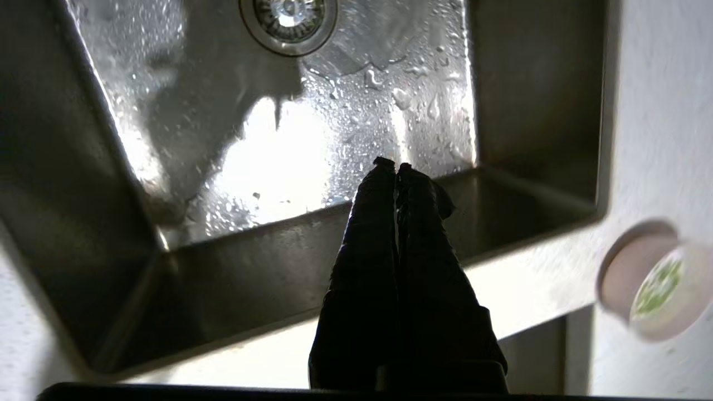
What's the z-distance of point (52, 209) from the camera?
0.308m
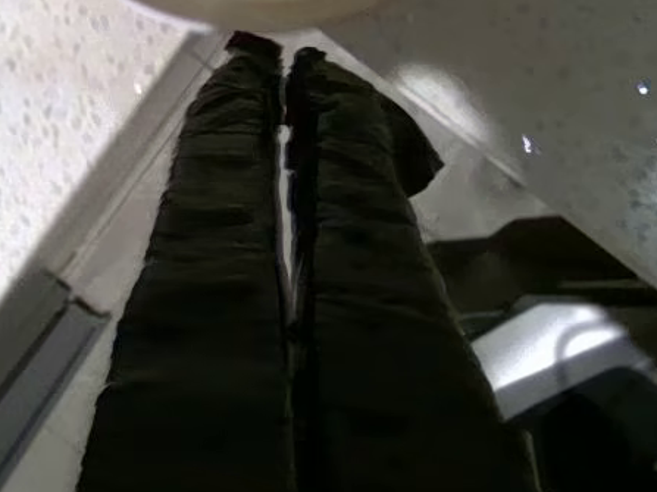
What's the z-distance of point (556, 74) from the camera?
0.248m
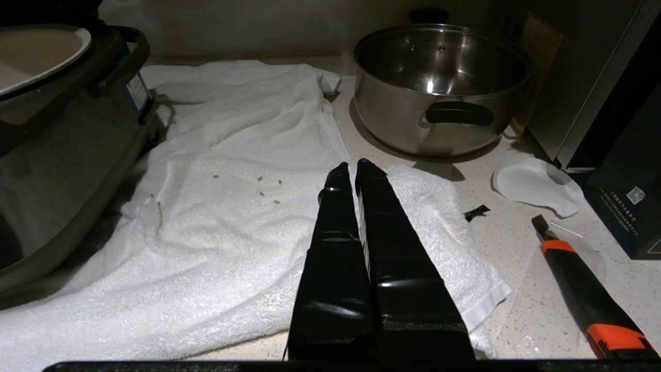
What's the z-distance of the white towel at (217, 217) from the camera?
0.395m
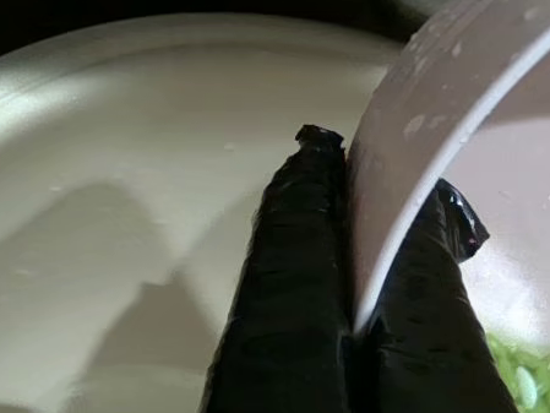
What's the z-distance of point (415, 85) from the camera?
0.114m
